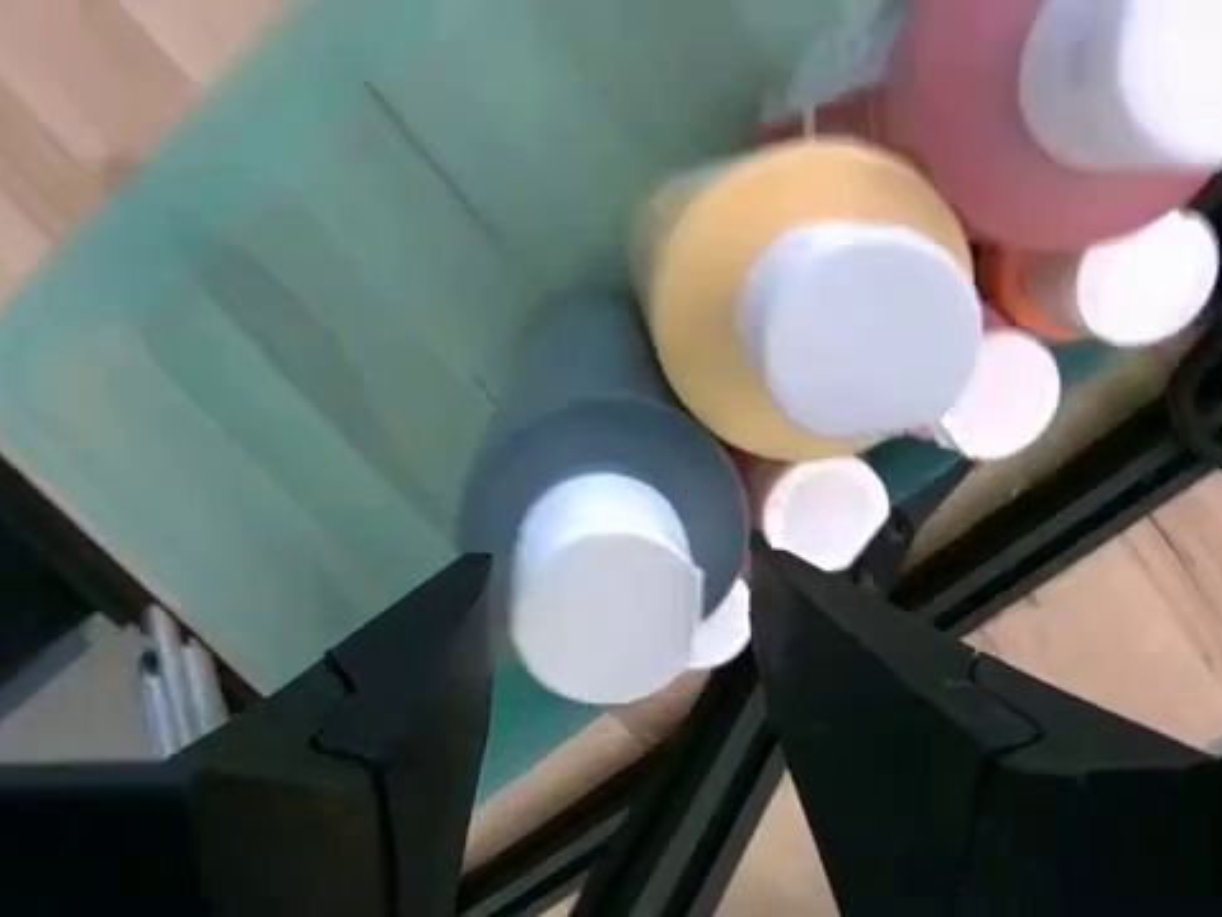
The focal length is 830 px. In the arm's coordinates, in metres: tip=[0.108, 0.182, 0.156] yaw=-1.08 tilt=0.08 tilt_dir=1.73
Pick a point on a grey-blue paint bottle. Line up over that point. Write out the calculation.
Grey-blue paint bottle: at (579, 462)
Spot straight below the gripper: (644, 588)
Gap right in the picture ≈ -0.010 m
Gap up in the picture ≈ 0.009 m
Picture right, in the arm's axes = (cos(yaw), sin(yaw)) = (cos(-1.08), sin(-1.08)) = (0.471, -0.882)
Picture up, in the arm's axes = (-sin(yaw), cos(yaw)) = (0.882, 0.471)
Move = gap right × picture right + gap up × picture up = -0.010 × (0.471, -0.882) + 0.009 × (0.882, 0.471) = (0.003, 0.013) m
New position = tip + move = (0.108, 0.182) + (0.003, 0.013) = (0.111, 0.195) m
Distance to move = √(0.003² + 0.013²) = 0.013 m
Lined up to begin with (within 0.02 m)? 0.013 < 0.02, so yes
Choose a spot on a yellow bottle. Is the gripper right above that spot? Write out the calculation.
Yellow bottle: at (759, 284)
Spot straight below the gripper: (644, 588)
Gap right in the picture ≈ 0.014 m
Gap up in the picture ≈ 0.039 m
Picture right, in the arm's axes = (cos(yaw), sin(yaw)) = (cos(-1.08), sin(-1.08)) = (0.471, -0.882)
Picture up, in the arm's axes = (-sin(yaw), cos(yaw)) = (0.882, 0.471)
Move = gap right × picture right + gap up × picture up = 0.014 × (0.471, -0.882) + 0.039 × (0.882, 0.471) = (0.041, 0.006) m
New position = tip + move = (0.108, 0.182) + (0.041, 0.006) = (0.149, 0.188) m
Distance to move = √(0.041² + 0.006²) = 0.041 m
Lined up (within 0.02 m)? 0.041 ≥ 0.02, so no
